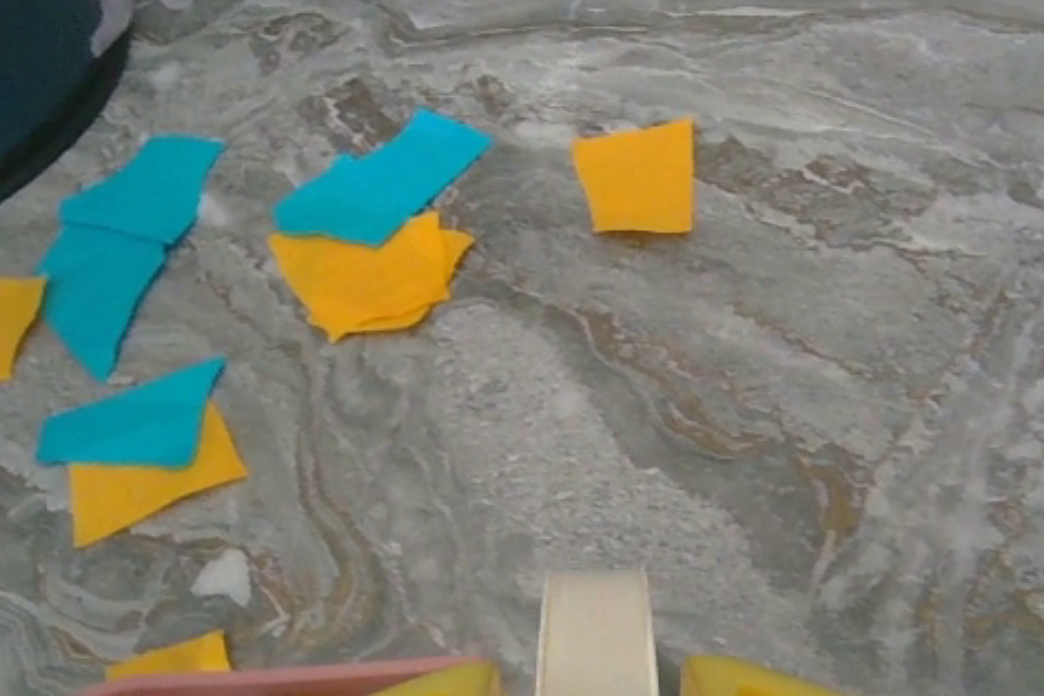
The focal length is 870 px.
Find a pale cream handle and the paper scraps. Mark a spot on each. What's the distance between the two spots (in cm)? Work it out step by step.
Pale cream handle: pixel (597, 672), depth ≈ 9.4 cm
Paper scraps: pixel (635, 178), depth ≈ 35.4 cm
Gap across the image ≈ 11.4 cm
Depth gap = 35.4 − 9.4 = 26.0 cm
Total distance = √(gap across the image² + depth gap²) = √(11.4² + 26.0²) = 28.4 cm
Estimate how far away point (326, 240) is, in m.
0.360
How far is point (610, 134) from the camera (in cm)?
37.1
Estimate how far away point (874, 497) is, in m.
0.266
